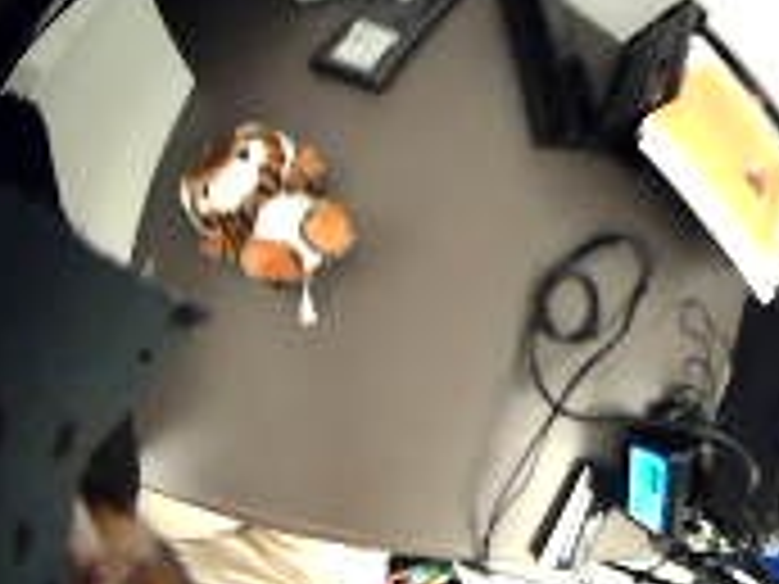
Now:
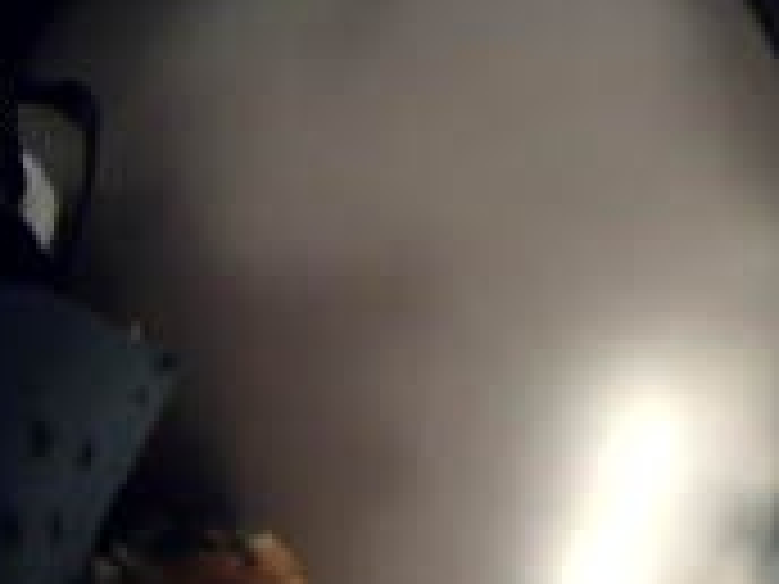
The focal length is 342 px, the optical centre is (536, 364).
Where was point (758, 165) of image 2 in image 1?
[513, 180]
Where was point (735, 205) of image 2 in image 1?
[492, 196]
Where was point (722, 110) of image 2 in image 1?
[498, 159]
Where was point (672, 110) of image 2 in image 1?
[473, 161]
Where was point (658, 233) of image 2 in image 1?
[455, 203]
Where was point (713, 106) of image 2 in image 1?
[494, 158]
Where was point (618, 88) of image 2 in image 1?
[451, 154]
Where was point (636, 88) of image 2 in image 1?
[459, 154]
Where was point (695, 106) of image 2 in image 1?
[484, 159]
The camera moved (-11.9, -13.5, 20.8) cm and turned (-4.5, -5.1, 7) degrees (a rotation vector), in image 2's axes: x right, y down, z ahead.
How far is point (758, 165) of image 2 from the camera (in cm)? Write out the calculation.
In image 1: (513, 180)
Lens distortion: too large to triangulate
Estimated depth ≈ 11.9 cm
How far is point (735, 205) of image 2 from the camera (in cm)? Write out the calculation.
In image 1: (492, 196)
Lens distortion: too large to triangulate
Estimated depth ≈ 11.5 cm
